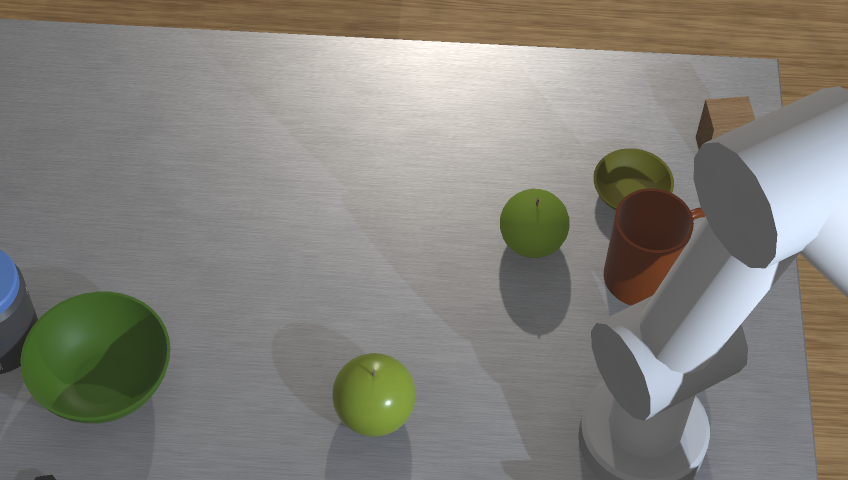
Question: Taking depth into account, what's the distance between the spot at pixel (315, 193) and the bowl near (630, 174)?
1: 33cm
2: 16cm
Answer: 1

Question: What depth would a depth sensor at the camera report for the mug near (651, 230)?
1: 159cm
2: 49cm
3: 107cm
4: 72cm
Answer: 1

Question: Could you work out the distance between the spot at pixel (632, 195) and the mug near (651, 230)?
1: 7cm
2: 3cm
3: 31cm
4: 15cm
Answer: 1

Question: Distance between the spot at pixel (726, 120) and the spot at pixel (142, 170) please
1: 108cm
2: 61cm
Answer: 2

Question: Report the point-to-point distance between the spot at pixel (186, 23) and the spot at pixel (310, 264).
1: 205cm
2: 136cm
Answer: 2

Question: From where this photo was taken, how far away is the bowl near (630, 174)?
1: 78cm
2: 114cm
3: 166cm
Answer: 3

